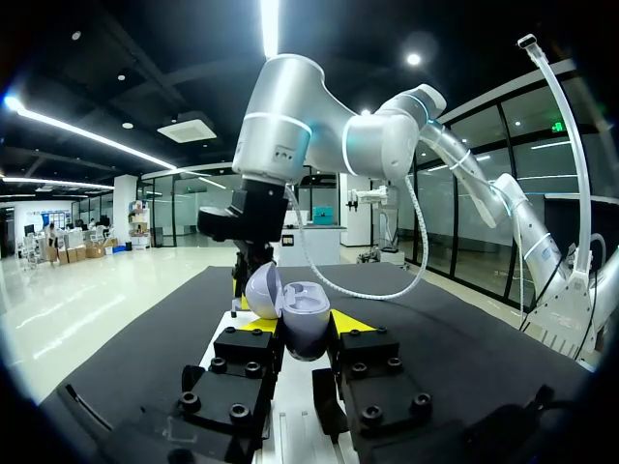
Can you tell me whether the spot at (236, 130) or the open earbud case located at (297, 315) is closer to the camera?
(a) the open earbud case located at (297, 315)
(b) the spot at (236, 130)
(a)
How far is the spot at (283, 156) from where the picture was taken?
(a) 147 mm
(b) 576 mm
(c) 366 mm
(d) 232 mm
(d)
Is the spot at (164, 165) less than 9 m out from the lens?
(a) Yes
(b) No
(a)
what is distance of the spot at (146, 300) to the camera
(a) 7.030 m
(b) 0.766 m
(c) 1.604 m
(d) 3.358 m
(c)
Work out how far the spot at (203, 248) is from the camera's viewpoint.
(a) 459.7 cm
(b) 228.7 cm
(a)
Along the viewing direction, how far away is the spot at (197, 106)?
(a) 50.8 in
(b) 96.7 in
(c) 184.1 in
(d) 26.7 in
(b)
